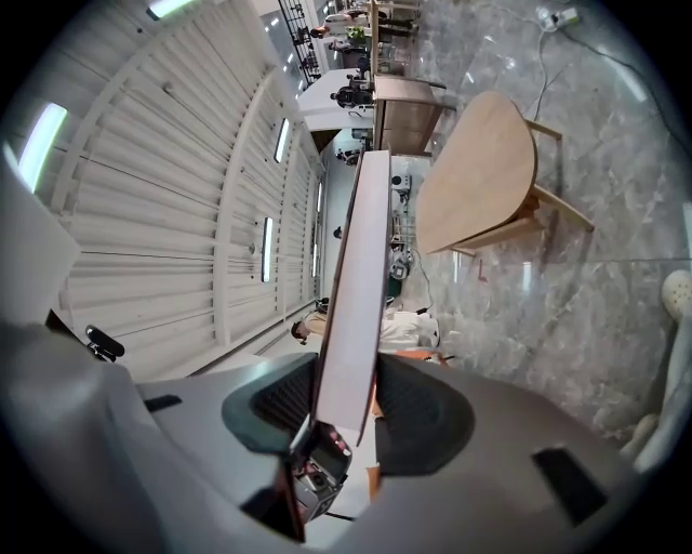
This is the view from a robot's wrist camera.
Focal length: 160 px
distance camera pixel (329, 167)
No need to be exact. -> I'd estimate 436 centimeters.
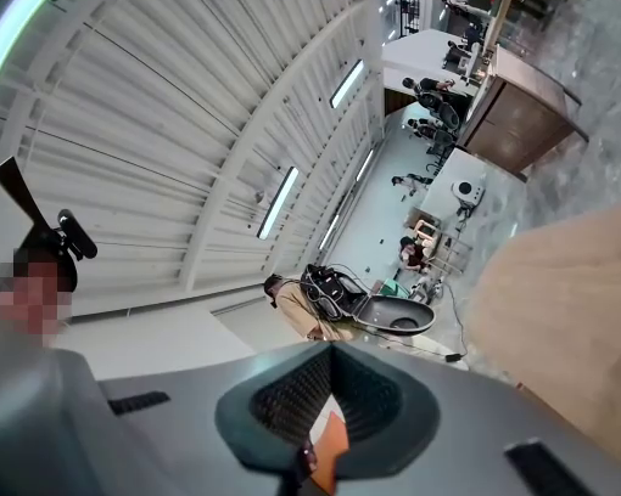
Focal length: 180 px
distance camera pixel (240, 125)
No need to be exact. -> I'd estimate 177 centimeters.
